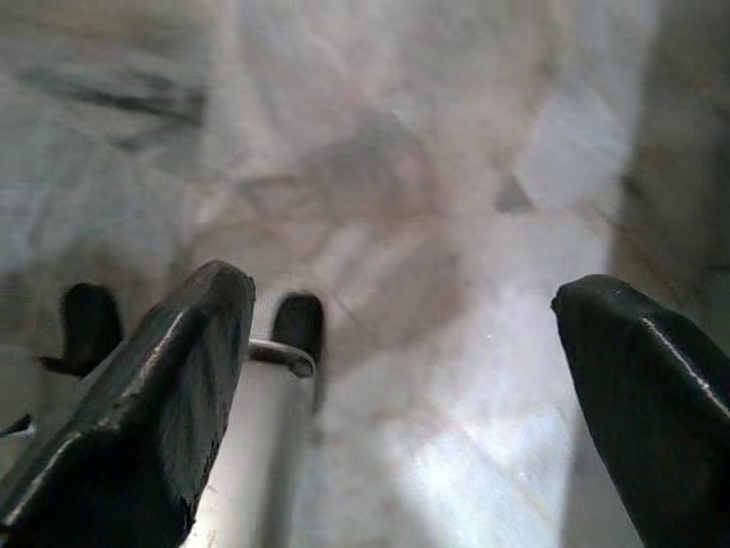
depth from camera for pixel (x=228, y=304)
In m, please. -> 0.08 m
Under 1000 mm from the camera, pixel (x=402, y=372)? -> yes
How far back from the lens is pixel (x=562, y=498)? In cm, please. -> 65 cm
